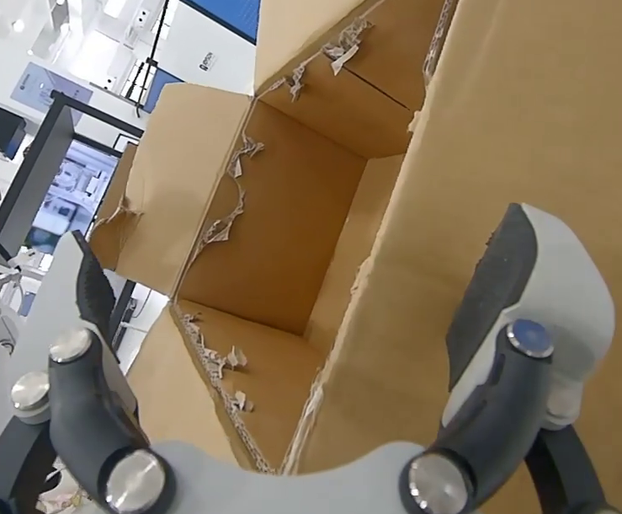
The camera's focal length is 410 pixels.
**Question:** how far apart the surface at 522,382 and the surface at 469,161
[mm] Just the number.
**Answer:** 105

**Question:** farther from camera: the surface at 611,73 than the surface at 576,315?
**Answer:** Yes.

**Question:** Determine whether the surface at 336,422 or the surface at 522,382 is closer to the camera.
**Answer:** surface at 522,382

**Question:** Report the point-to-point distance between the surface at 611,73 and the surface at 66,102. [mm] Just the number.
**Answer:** 1147

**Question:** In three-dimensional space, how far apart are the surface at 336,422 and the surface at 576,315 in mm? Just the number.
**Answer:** 111

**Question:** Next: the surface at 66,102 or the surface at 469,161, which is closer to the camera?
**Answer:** surface at 469,161

